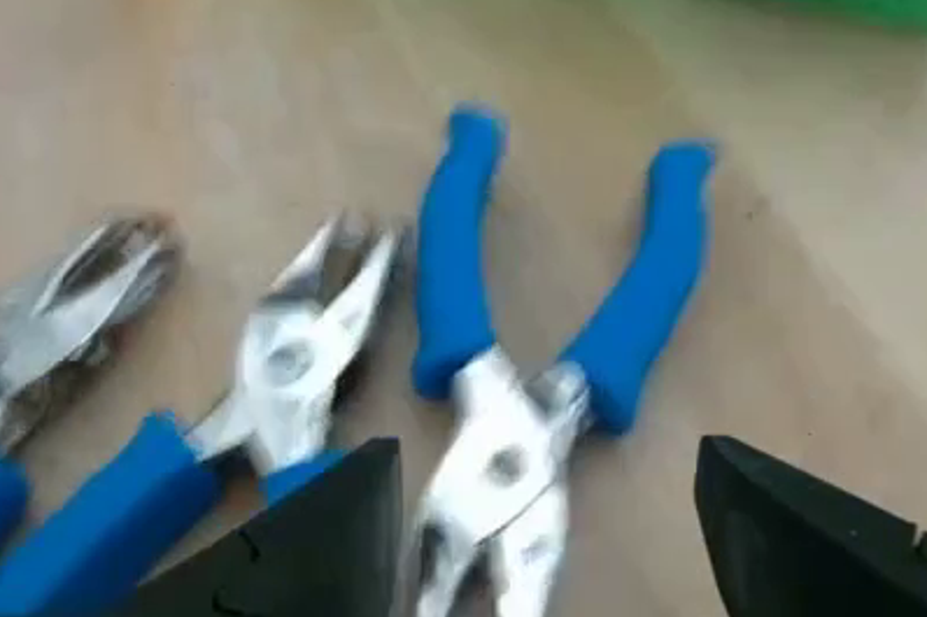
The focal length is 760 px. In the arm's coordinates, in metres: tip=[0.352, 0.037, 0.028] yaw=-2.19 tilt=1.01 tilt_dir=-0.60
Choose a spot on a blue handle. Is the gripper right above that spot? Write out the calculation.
Blue handle: at (616, 348)
Spot straight below the gripper: (544, 528)
Gap right in the picture ≈ 0.016 m
Gap up in the picture ≈ 0.033 m
Picture right, in the arm's axes = (cos(yaw), sin(yaw)) = (cos(-2.19), sin(-2.19)) = (-0.580, -0.814)
Picture up, in the arm's axes = (-sin(yaw), cos(yaw)) = (0.814, -0.580)
Move = gap right × picture right + gap up × picture up = 0.016 × (-0.580, -0.814) + 0.033 × (0.814, -0.580) = (0.018, -0.032) m
Goal = tip + move = (0.352, 0.037) + (0.018, -0.032) = (0.370, 0.005) m
Distance to move = √(0.018² + (-0.032)²) = 0.037 m
Lined up (within 0.02 m)? 0.037 ≥ 0.02, so no
